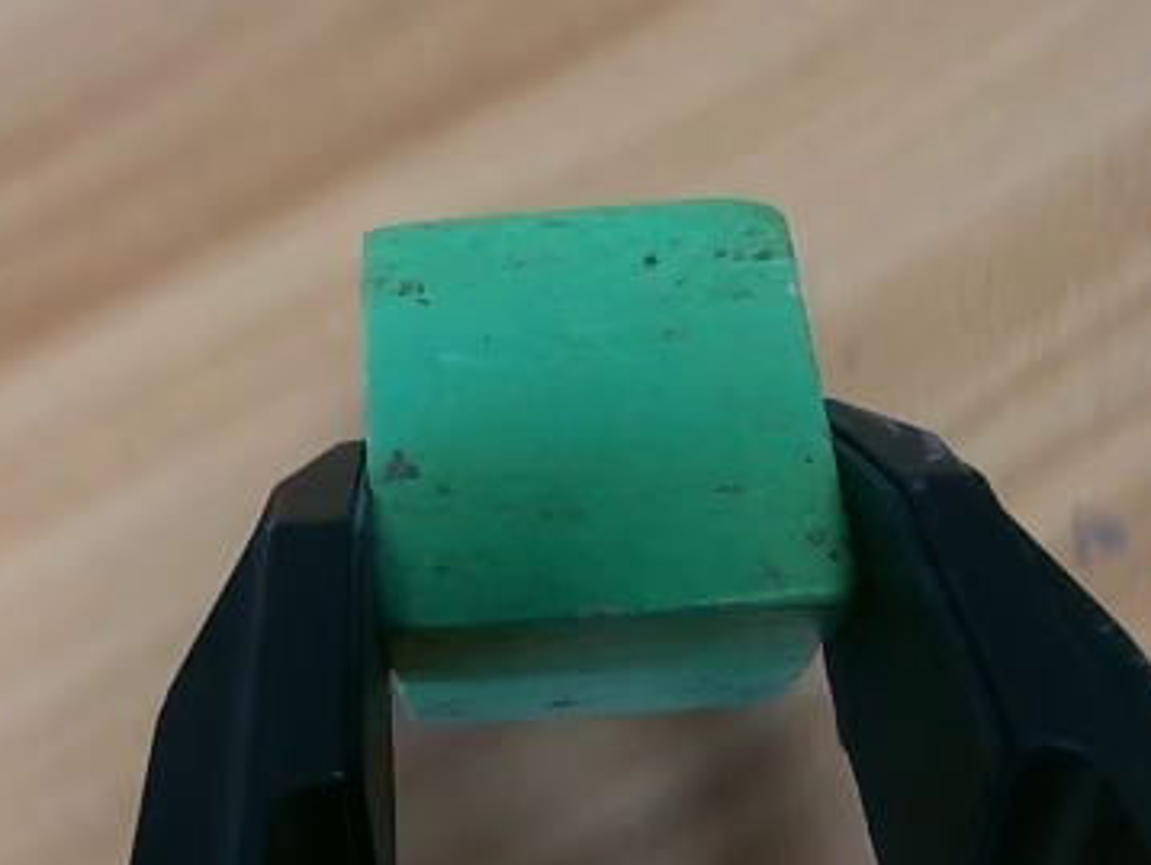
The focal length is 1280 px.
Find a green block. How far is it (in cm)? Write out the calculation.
Position in the image: (599, 442)
Edges: (371, 479), (829, 444)
Size in the image = √((829 − 371)² + (479 − 444)²) = 459 px
Real size ≈ 3.8 cm
Depth = focal length × real size / size in the image = 1280 × 3.8 / 459 = 10.6 cm
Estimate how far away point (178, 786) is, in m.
0.082
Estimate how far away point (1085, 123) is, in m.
0.192
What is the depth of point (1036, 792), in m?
0.080
